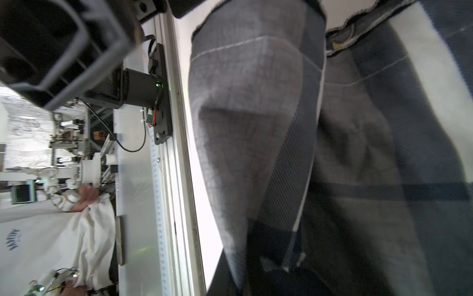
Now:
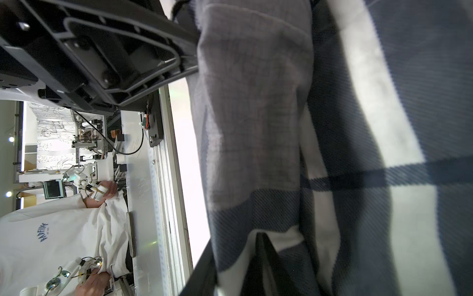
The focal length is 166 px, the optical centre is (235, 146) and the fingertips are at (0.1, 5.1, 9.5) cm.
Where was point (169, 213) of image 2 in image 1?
[175, 214]
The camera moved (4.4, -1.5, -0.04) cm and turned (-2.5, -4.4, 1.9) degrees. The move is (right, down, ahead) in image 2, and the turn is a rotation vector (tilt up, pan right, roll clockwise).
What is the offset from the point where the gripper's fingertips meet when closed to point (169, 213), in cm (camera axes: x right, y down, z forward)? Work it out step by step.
In image 1: (175, 214)
Lens distortion: small
Without the rotation = (175, 214) rotated by (2.5, 4.4, -1.9) degrees = (192, 206)
Parallax in x = 192 - 169 = 23 px
Pixels from centre = 192 - 235 = -43 px
Depth = (focal length * move right - pixels from centre * move ahead) / parallax = (166 * 4.4 - (-43) * (-0.04)) / 23 = (730.4 - 1.72) / 23 = 728.68 / 23 = 31.7 cm
Right of the camera ~ -12.8 cm
Down from the camera ~ 12.0 cm
Offset = (right, down, depth) - fingertips = (-12.8, 12.0, 31.7) - (0.1, 5.1, 9.5) = (-12.9, 6.9, 22.2) cm
Between the fingers? no
